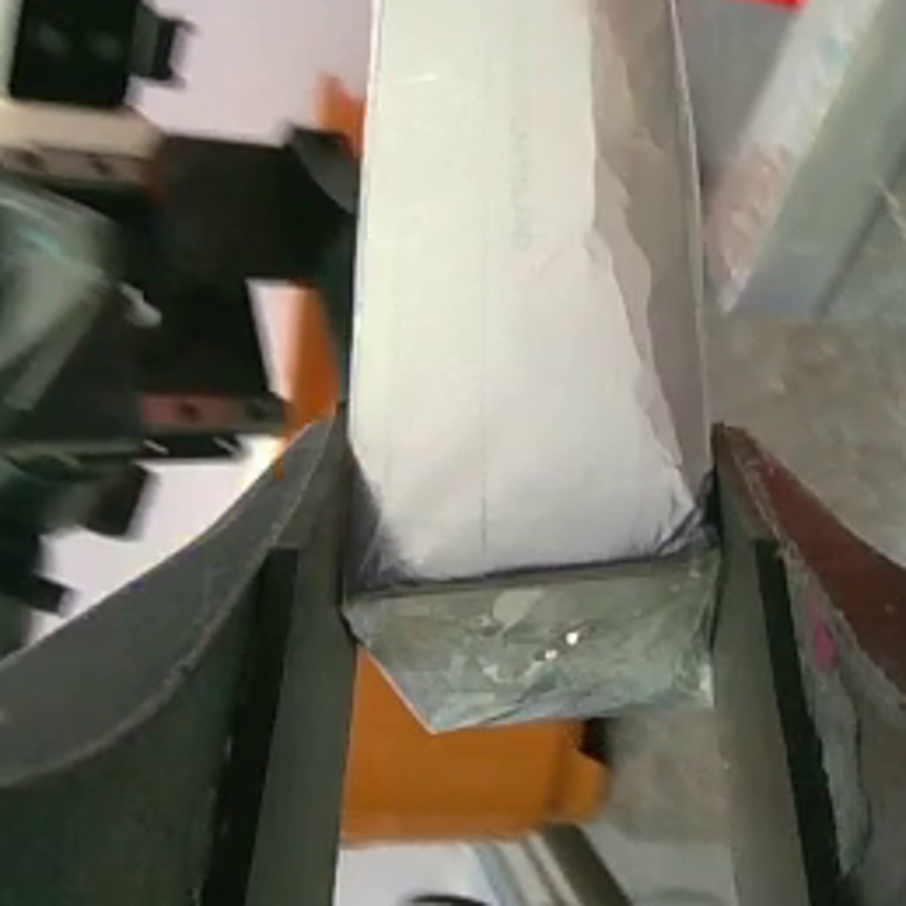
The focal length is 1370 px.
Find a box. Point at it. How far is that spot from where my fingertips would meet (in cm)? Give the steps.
Where the fingertips would meet: pixel (539, 450), depth ≈ 14.9 cm
Box: pixel (512, 82), depth ≈ 15.6 cm
Forward = object depth - fingertip depth = 15.6 - 14.9 = 0.7 cm
Right of the fingertips ≈ -0.3 cm
Down from the fingertips ≈ -4.1 cm
Total distance = √(forward² + right² + down²) = √(0.7² + (-0.3)² + (-4.1)²) = 4.2 cm
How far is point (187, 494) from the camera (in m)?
0.84
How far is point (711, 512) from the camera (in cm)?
12.7
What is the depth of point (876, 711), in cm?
7.3
